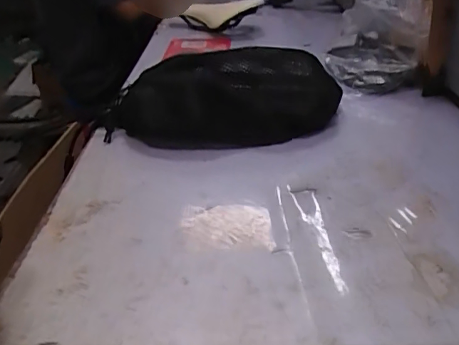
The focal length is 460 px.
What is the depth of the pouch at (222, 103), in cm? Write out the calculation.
Endpoints: (110, 107), (342, 93)
Real span ≈ 27.3 cm
Span in the image = √((342 − 110)² + (107 − 93)²) = 232 px
Depth = focal length × real span / span in the image = 460 × 27.3 / 232 = 54.1 cm
